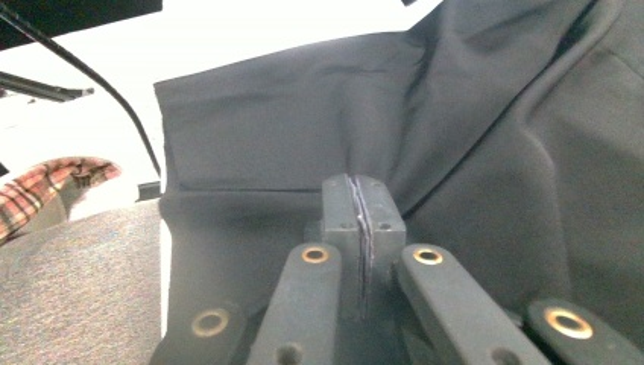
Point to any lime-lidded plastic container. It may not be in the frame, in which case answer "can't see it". can't see it
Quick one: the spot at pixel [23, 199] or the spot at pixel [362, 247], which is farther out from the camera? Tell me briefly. The spot at pixel [23, 199] lies farther out.
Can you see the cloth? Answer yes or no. Yes
